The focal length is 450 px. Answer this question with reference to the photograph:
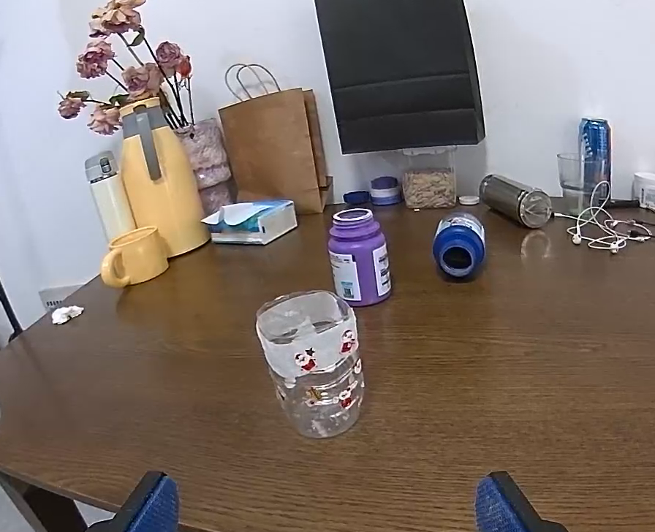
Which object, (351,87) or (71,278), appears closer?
(351,87)

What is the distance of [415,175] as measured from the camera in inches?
32.28

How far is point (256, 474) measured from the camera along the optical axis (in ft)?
0.947

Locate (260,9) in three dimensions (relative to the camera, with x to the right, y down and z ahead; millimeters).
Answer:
(-138, -555, 840)

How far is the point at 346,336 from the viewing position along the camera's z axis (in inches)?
11.39

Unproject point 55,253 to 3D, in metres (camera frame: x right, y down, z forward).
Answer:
(-0.903, -0.079, 1.310)

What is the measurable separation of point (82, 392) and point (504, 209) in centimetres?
66.5

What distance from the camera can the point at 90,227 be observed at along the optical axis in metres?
1.226

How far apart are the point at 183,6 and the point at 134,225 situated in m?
0.527

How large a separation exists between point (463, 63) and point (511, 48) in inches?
6.42

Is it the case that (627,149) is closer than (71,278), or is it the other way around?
(627,149)

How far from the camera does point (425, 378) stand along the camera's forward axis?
0.360 m

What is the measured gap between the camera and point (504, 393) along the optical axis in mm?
323

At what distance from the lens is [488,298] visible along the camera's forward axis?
0.471 m

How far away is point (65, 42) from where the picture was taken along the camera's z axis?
985 mm

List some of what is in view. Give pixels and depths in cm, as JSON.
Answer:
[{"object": "purple bottle", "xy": [358, 256], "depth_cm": 47.5}, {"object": "blue bottle", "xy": [459, 246], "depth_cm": 49.4}]

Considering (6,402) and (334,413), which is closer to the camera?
(334,413)

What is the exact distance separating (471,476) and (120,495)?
257 mm
